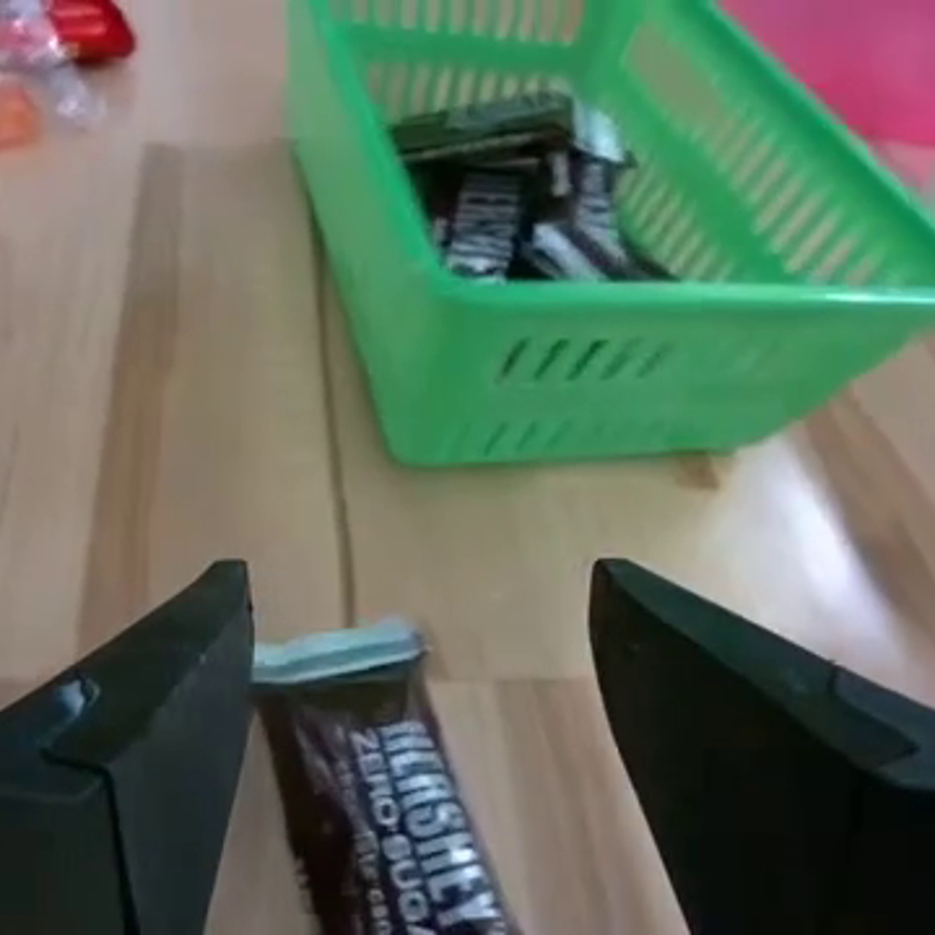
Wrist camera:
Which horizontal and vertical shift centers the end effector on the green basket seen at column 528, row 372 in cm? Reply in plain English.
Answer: The lateral and vertical move bringing the gripper in line with the green basket seen at column 528, row 372 is 1.7 centimeters to the right and 2.0 centimeters up.
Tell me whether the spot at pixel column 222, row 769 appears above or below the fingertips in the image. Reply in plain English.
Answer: In the image, the spot at pixel column 222, row 769 is below the fingertips.
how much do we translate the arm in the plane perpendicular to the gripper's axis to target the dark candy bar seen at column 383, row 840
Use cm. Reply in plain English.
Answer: Getting the TCP in line with the dark candy bar seen at column 383, row 840 takes 0.8 centimeters to the left and 3.3 centimeters down.
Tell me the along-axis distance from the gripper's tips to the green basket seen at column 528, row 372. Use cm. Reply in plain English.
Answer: The gripper's remaining advance to be level with the green basket seen at column 528, row 372 is 4.1 centimeters.
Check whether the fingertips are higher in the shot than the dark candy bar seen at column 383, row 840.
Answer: Yes.
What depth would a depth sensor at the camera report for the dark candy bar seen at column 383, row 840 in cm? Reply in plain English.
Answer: The picture puts the dark candy bar seen at column 383, row 840 at a depth of 11.5 centimeters.
